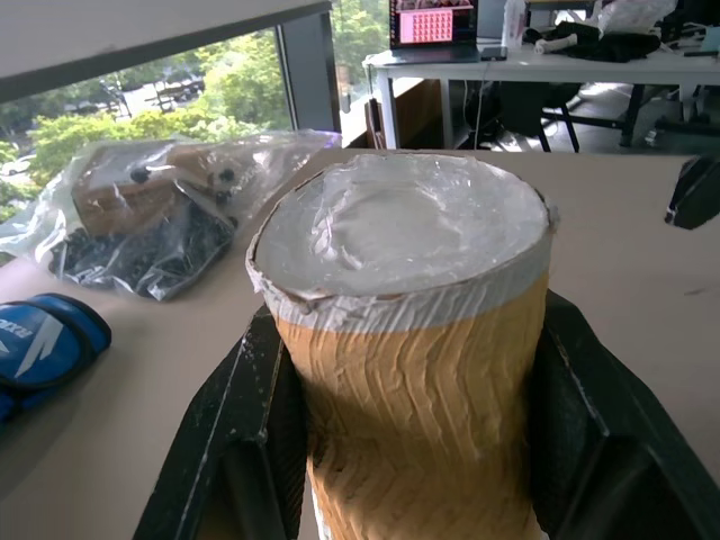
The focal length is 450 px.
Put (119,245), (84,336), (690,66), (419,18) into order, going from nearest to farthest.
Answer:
(84,336)
(119,245)
(690,66)
(419,18)

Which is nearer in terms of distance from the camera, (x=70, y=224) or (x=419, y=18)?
(x=70, y=224)

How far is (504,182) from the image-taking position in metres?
0.079

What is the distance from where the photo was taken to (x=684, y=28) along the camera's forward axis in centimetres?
121.4

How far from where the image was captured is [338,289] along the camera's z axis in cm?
6.0

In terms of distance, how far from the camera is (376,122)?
144.9 cm

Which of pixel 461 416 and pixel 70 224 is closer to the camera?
pixel 461 416

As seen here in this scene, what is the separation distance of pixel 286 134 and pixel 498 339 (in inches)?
23.41

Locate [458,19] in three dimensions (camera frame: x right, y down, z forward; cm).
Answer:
(29.3, -74.8, 131.1)

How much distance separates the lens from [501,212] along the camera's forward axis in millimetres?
71

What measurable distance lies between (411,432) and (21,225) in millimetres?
531

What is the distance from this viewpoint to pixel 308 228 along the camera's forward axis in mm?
77

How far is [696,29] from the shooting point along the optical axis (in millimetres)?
1197

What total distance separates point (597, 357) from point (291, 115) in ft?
5.004

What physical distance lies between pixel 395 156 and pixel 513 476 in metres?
0.064

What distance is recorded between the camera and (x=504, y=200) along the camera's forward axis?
0.242 feet

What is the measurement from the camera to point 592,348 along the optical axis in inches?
2.50

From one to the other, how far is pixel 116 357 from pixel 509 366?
0.357 metres

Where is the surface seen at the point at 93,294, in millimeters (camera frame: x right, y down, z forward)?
(-250, 22, 414)

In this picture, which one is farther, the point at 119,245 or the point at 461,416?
the point at 119,245

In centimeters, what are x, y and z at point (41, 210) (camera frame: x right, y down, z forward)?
(-32.3, -6.1, 44.5)

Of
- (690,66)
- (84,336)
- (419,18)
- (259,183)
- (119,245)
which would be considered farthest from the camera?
(419,18)
